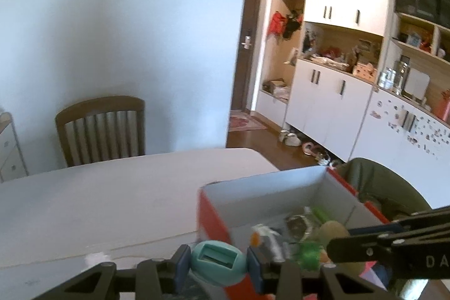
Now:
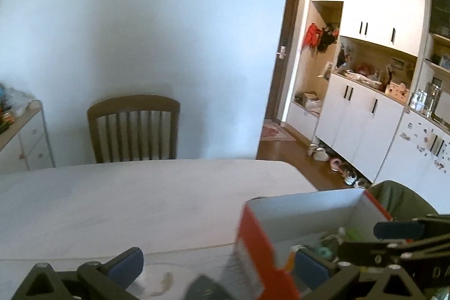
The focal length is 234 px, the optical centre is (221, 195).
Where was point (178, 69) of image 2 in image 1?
[141, 68]
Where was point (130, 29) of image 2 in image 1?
[92, 33]
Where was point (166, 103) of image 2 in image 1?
[131, 102]
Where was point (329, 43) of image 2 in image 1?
[294, 29]
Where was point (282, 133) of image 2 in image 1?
[253, 122]
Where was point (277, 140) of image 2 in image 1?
[248, 130]
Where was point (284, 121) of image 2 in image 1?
[253, 110]
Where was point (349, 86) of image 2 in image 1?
[316, 70]
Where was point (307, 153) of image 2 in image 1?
[278, 140]
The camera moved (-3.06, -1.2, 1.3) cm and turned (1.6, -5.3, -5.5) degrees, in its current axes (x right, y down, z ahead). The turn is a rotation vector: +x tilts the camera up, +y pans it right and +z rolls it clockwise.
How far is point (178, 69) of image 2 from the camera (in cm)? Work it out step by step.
Same point in image 1: (141, 68)
Lens distortion: too large to triangulate
Depth ≈ 104.8 cm
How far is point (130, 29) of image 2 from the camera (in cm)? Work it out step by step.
Same point in image 1: (92, 33)
Lens distortion: too large to triangulate
Depth ≈ 83.6 cm
